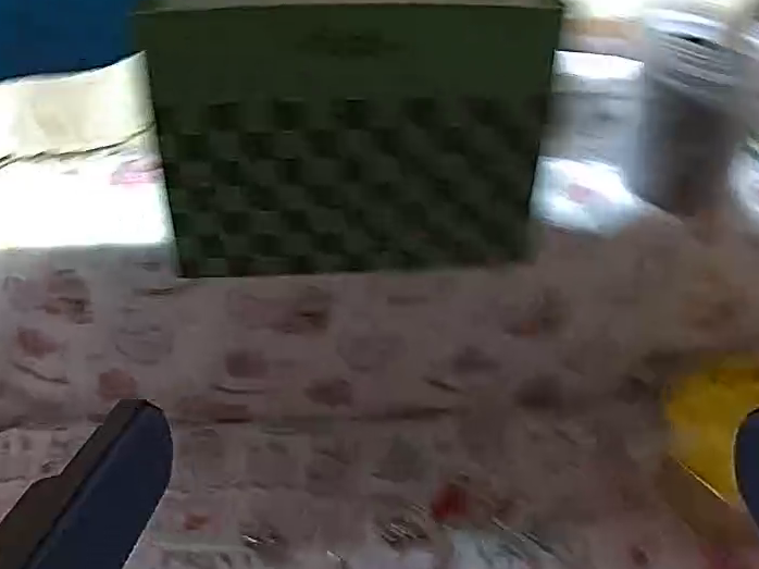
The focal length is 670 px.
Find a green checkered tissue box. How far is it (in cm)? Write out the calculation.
Pixel: (321, 136)
Edge pixels: (159, 143), (545, 122)
Size in the image = sqrt((545 - 159)^2 + (143 - 122)^2) = 387 px
True size ≈ 15.7 cm
Distance = focal length * true size / size in the image = 670 * 15.7 / 387 = 27.2 cm
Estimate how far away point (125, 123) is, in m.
0.269
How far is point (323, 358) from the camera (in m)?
0.364
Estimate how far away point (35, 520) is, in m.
0.068
